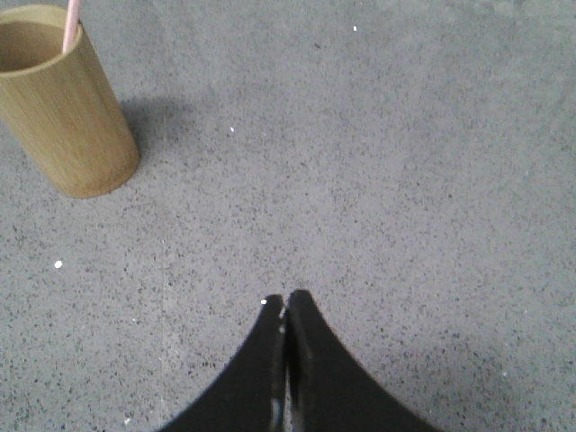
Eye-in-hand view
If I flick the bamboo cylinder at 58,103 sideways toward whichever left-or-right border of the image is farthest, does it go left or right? right
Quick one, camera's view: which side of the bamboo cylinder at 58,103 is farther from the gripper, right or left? left
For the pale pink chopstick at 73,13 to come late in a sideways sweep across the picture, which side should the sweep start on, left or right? right
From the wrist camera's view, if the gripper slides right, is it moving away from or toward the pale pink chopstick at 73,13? away from
